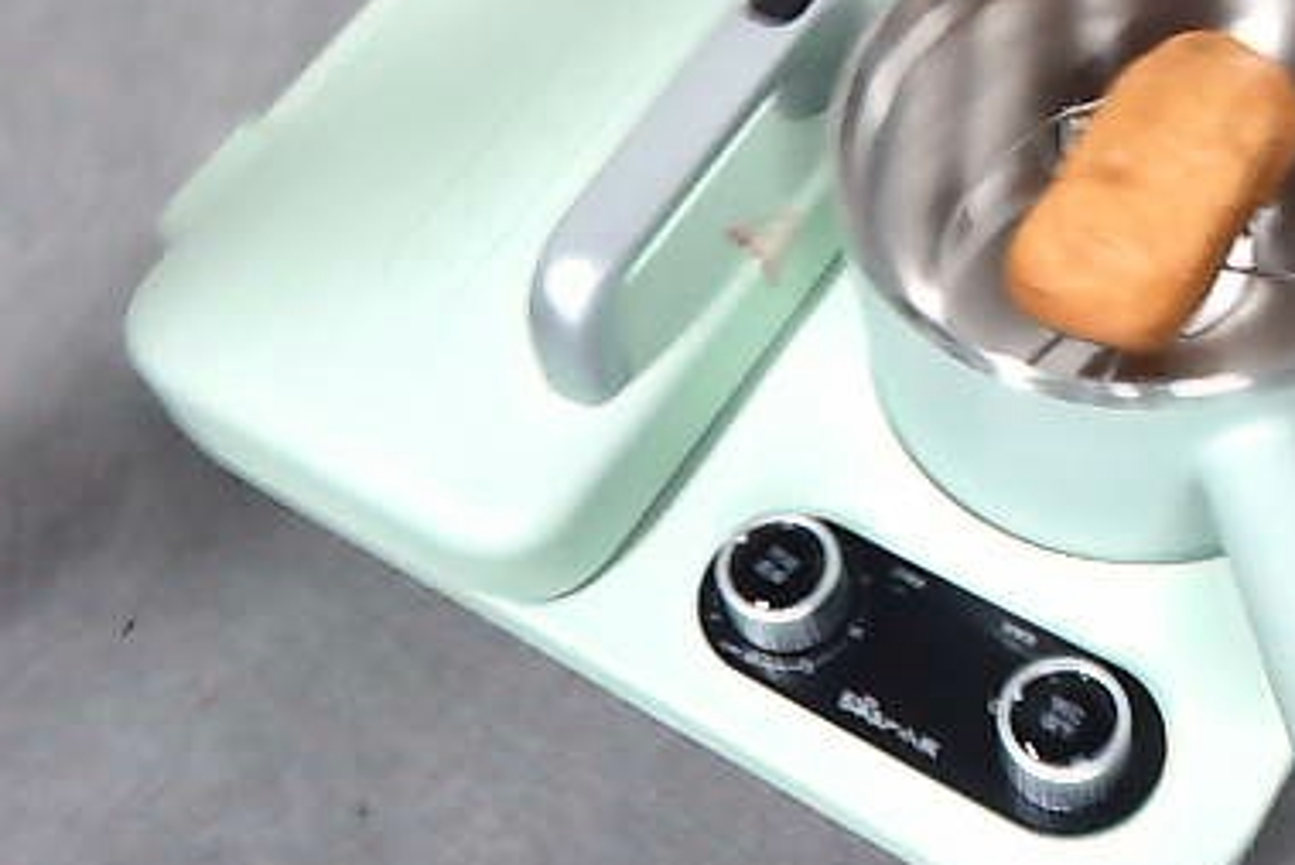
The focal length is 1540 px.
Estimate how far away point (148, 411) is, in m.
0.547
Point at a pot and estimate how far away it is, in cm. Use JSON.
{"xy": [1204, 449], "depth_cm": 35.7}
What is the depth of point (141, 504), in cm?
53.0
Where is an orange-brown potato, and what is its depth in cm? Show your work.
Position in the image: (1197, 135)
Endpoints: (1065, 333), (1253, 47)
Size in the image = sqrt((1253 - 1065)**2 + (333 - 47)**2) = 342 px
Real size ~ 8.6 cm
Distance = focal length * real size / size in the image = 1540 * 8.6 / 342 = 38.7 cm
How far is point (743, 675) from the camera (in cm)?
41.3
